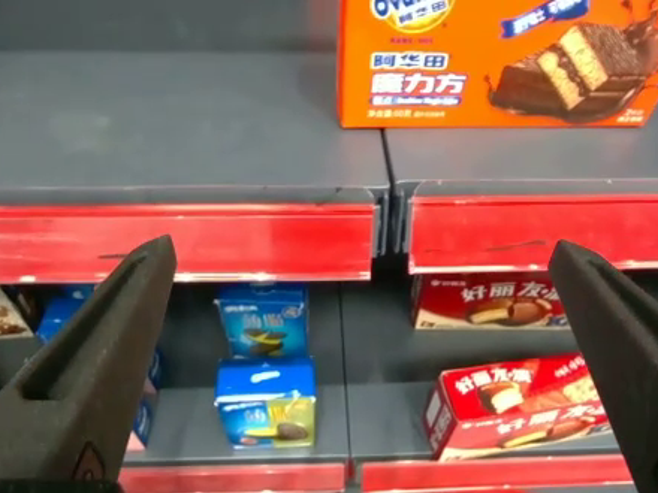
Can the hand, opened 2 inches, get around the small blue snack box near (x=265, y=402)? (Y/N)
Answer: N
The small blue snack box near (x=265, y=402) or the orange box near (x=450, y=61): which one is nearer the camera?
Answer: orange box
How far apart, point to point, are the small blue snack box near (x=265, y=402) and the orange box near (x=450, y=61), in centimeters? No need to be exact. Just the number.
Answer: 36
